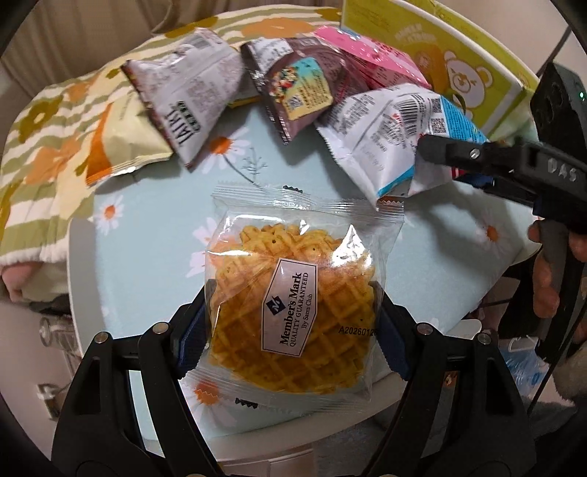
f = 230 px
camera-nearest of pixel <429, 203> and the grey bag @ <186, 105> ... the grey bag @ <186, 105>
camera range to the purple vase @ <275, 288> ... no purple vase in view
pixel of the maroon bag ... <304, 92>
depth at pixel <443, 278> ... 14.8 cm
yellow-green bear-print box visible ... Y
